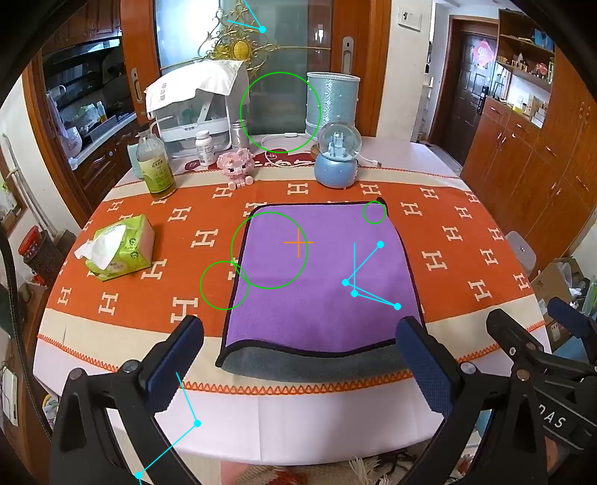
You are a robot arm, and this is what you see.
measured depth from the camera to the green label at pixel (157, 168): 43.6 centimeters
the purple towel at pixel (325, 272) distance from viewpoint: 36.0 centimeters
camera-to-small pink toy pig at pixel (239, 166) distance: 48.6 centimeters
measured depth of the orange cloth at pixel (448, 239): 41.9 centimeters
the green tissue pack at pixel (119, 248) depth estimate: 31.2 centimeters
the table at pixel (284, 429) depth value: 21.6 centimeters
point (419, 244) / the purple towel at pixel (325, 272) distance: 20.8 centimeters
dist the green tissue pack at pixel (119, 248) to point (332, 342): 37.8 centimeters
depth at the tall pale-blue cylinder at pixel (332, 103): 46.6 centimeters
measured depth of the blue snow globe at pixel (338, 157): 47.0 centimeters
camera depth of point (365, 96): 65.0 centimeters
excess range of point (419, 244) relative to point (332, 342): 12.0 centimeters
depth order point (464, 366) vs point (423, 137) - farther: point (423, 137)
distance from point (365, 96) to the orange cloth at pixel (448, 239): 58.2 centimeters
